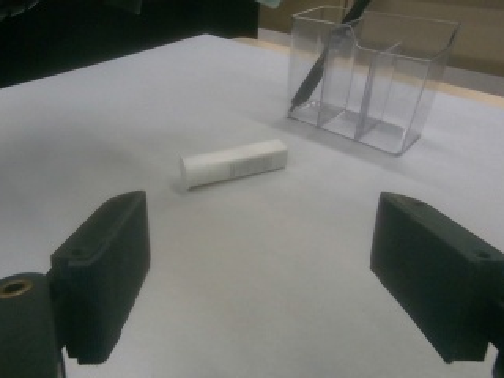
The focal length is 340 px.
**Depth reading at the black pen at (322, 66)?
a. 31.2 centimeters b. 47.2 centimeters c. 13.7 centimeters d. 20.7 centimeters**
a

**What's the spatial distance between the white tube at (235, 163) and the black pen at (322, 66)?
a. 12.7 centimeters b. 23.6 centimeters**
a

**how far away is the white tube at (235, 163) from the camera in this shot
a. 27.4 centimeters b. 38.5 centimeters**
a

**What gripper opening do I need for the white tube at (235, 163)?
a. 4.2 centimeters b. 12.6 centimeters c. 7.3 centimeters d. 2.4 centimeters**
d

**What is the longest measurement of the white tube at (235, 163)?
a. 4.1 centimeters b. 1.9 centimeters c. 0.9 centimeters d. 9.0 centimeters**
d

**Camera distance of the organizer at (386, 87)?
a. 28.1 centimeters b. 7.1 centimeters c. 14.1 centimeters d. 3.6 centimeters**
a

